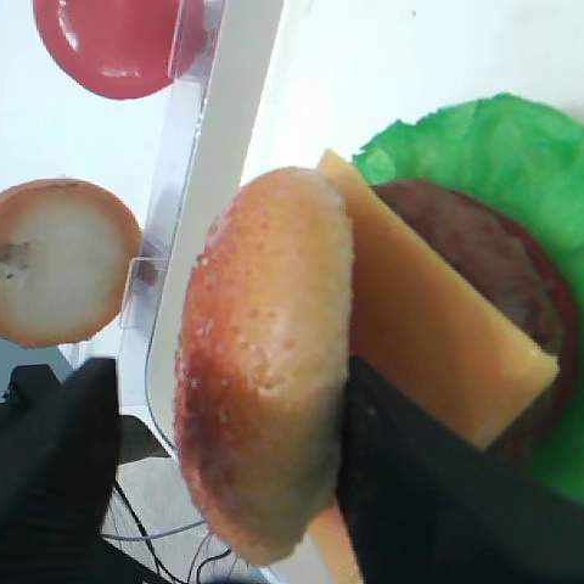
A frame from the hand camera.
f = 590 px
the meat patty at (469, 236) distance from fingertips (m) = 0.066
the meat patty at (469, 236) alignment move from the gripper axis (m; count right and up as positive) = 0.056, 0.026
